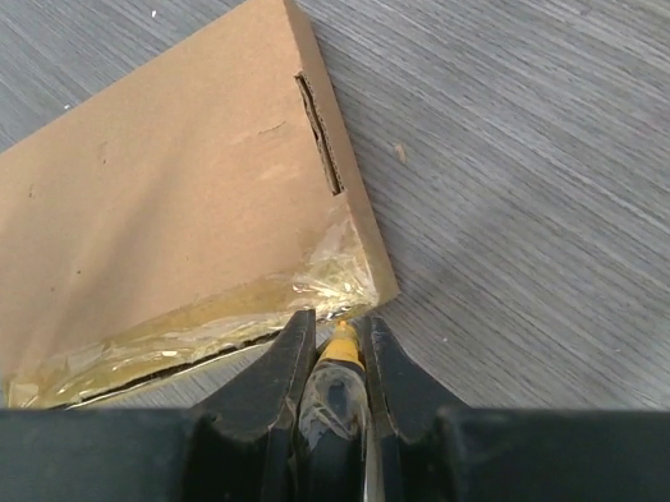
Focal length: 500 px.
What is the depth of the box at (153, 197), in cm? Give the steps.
Actual size ~ 12.9 cm
Edge pixels: (115, 84), (207, 359)
Size in pixels = sqrt((207 - 115)**2 + (359 - 84)**2) = 290 px
Distance = focal length * actual size / size in pixels = 500 * 12.9 / 290 = 22.2 cm
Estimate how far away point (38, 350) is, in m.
0.233
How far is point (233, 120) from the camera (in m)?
0.198
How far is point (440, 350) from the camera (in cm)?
20.1
